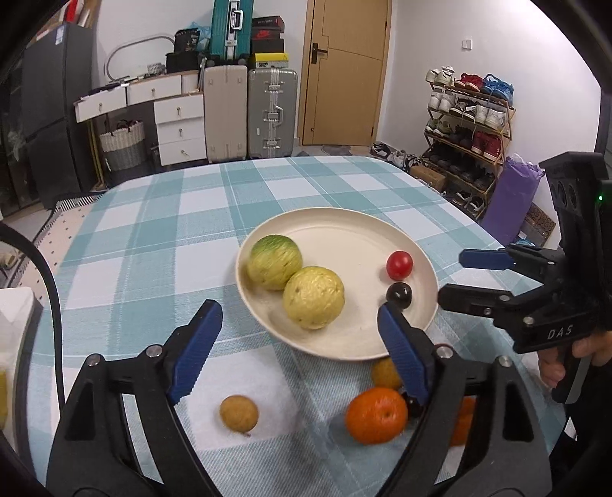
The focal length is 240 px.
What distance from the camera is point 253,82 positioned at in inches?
53.59

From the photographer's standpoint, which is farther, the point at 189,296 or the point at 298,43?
the point at 298,43

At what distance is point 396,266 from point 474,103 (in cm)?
190.4

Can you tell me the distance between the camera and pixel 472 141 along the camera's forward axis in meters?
1.346

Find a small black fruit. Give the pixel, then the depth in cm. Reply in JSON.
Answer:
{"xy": [399, 294], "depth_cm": 21.7}

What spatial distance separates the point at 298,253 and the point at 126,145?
1.852 meters

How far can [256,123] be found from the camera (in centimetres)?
157.0

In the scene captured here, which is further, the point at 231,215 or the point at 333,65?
the point at 333,65

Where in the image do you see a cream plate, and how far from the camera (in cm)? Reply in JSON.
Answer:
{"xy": [356, 229], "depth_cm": 32.0}

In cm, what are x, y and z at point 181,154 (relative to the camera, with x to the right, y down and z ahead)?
(-91.0, -65.4, 156.5)

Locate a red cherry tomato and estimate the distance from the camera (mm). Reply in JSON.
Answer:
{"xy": [399, 265], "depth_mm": 248}

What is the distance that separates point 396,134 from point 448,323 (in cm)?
261.0

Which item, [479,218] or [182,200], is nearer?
[182,200]

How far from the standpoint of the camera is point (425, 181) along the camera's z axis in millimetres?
1649

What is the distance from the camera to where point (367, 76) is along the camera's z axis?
2.015 m

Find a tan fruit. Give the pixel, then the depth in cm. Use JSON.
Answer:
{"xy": [238, 413], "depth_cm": 12.1}

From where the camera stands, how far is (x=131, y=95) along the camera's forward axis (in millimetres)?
1098

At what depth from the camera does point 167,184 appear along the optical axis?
414mm

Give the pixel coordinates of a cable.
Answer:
(54, 291)

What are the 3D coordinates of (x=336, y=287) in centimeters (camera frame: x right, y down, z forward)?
(2.9, 3.8, 18.6)

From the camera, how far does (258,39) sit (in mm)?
1280

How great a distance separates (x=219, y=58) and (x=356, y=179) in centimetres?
158.2
